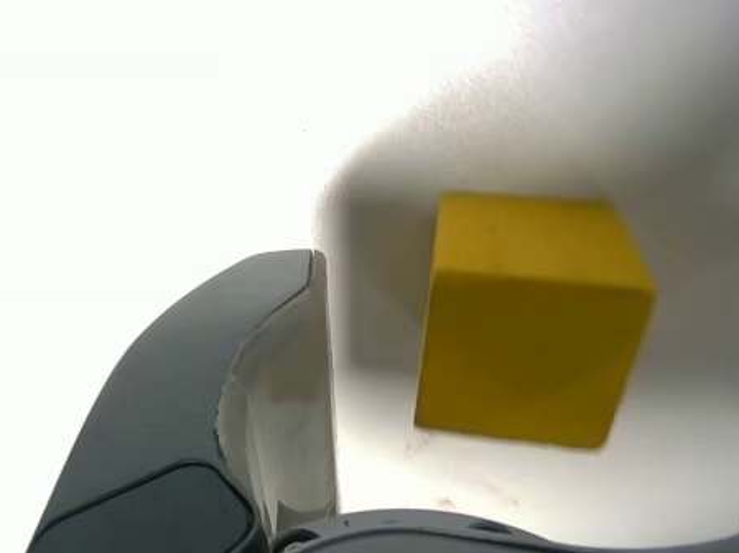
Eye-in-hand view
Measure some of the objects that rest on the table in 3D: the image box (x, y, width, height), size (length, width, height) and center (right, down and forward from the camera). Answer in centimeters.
- yellow cube: [415, 194, 240, 254], [3.9, 3.9, 4.0], [3.3, 0.7, 14.6] cm

